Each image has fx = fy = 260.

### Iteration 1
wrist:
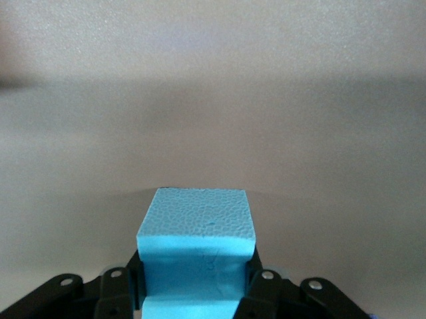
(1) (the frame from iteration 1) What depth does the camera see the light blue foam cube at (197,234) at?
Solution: 12.5 cm

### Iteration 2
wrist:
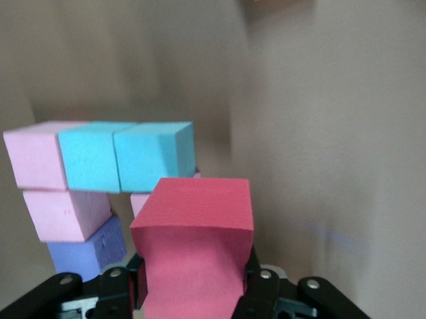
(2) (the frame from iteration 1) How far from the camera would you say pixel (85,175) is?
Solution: 17.4 cm
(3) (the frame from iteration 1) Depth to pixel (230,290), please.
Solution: 13.2 cm

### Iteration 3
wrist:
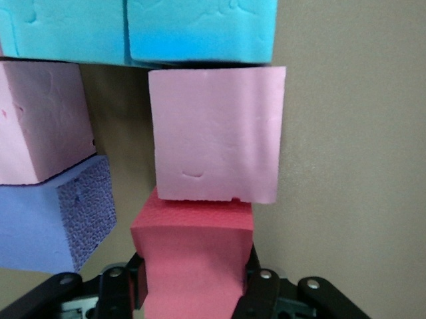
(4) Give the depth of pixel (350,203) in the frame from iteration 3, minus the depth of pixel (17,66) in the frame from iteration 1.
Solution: 3.2 cm

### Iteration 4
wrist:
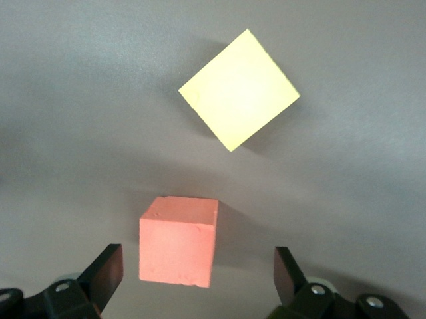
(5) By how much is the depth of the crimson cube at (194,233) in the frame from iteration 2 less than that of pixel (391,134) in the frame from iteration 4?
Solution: 11.6 cm
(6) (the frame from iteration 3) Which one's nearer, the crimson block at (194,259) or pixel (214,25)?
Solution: pixel (214,25)
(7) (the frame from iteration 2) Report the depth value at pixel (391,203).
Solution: 27.1 cm
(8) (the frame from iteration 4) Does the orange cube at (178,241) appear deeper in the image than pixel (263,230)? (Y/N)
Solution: N
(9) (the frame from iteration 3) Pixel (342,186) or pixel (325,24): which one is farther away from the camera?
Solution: pixel (342,186)
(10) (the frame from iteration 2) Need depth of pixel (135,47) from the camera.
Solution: 26.8 cm
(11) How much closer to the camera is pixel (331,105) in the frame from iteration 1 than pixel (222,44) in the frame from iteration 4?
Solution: 7.7 cm
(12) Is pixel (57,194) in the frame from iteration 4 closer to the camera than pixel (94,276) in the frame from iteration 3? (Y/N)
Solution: N
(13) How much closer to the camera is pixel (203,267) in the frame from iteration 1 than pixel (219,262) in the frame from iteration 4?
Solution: 15.2 cm
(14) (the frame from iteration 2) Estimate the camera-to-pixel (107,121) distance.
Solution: 30.0 cm
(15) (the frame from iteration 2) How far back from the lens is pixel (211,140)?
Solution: 28.5 cm
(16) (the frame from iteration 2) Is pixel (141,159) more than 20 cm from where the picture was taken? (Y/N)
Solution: Y
